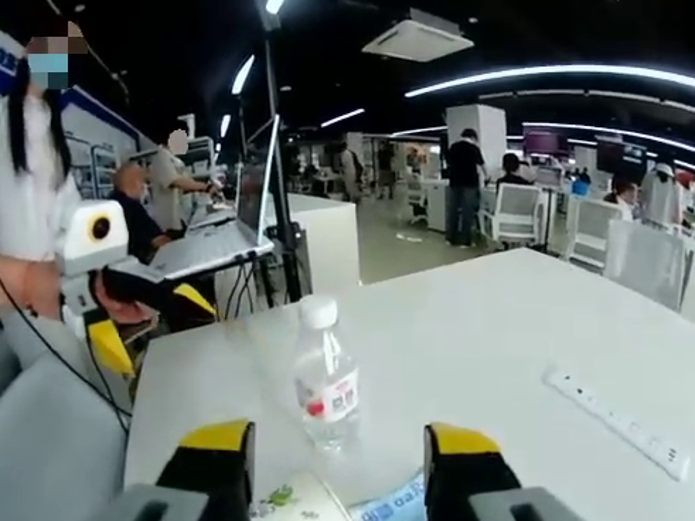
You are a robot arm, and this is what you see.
- Which is horizontally closer to the left edge of the image, the bottle @ (324, 365) or the white power strip @ (575, 394)? Return JSON.
- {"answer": "the bottle"}
- Is it wrong to say the white power strip @ (575, 394) isn't to the left of the bottle @ (324, 365)? Return JSON.
- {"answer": "no"}
